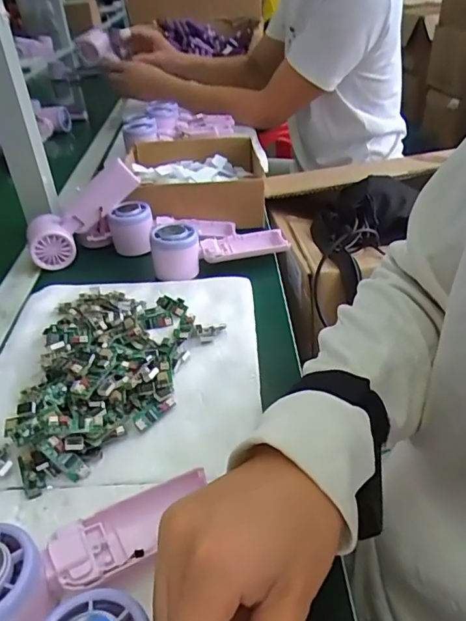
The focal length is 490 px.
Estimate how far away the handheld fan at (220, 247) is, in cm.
60.2
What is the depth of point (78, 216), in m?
0.607
